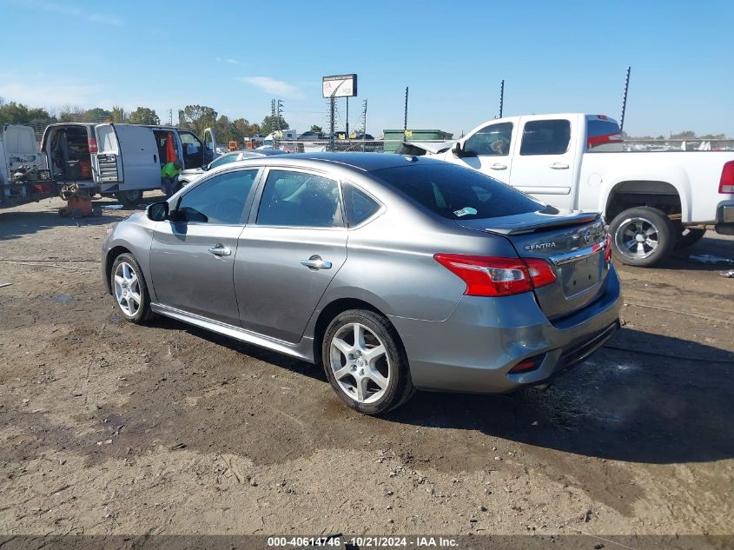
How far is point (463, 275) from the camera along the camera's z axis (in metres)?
3.09

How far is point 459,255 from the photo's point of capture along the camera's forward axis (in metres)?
3.11

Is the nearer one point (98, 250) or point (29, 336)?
point (29, 336)

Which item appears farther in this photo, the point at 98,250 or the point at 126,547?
the point at 98,250

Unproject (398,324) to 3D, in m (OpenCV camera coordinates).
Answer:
(0.18, 0.29, 3.31)

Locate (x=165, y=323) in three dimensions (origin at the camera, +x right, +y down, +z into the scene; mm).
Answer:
(-1995, 482, 5539)

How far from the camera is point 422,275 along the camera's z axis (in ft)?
10.5

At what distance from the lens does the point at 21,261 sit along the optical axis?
8516 millimetres

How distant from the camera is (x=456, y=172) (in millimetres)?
4223

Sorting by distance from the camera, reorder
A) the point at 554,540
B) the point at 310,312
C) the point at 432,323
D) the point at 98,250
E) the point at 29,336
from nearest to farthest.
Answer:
the point at 554,540
the point at 432,323
the point at 310,312
the point at 29,336
the point at 98,250

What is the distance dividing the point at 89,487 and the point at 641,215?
7285 mm

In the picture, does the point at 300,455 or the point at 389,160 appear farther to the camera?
the point at 389,160

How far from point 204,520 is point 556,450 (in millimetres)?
1959

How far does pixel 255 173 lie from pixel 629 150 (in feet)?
19.6

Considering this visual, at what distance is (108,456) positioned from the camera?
10.7 ft

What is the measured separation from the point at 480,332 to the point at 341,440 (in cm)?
109

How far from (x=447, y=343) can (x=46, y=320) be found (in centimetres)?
448

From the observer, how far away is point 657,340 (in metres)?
4.96

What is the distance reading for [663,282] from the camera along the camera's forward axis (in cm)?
704

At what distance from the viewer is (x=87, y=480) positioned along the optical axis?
303cm

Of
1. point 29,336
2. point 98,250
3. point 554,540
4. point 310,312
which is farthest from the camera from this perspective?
point 98,250

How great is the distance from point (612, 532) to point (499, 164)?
7.19 meters

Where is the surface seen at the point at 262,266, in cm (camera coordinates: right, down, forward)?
(-75, -6, 401)
